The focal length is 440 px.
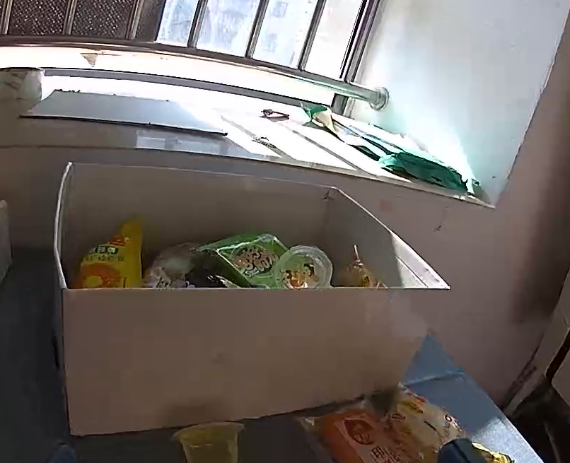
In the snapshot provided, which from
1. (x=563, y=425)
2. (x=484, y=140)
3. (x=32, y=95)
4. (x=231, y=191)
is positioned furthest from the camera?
(x=563, y=425)

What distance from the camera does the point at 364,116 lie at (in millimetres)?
1118

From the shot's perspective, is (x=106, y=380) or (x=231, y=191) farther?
(x=231, y=191)

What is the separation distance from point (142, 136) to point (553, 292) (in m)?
1.130

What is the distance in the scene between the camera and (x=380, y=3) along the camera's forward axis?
103.3cm

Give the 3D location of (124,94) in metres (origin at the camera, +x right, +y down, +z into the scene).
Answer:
(-0.281, -0.258, 0.726)

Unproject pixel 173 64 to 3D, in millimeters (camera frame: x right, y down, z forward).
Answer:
(-226, -362, 858)

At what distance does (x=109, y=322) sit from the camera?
0.699 ft

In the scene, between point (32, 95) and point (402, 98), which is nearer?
point (32, 95)

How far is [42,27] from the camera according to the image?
2.234 ft

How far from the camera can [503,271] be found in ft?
2.908

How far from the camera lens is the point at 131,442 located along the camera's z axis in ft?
0.828

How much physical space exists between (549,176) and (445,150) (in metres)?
0.234

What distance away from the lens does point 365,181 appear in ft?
1.977

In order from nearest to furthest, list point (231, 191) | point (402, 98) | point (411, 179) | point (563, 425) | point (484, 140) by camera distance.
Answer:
point (231, 191), point (411, 179), point (484, 140), point (402, 98), point (563, 425)

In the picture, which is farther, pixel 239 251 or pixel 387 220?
pixel 387 220

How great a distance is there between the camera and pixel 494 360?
43.40 inches

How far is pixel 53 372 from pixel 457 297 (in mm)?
776

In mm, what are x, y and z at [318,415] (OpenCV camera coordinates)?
(28, 145, 322)

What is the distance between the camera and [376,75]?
3.541 feet

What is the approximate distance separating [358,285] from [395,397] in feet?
0.374

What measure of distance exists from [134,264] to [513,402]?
1.431 metres

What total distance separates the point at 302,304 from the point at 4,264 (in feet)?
0.992
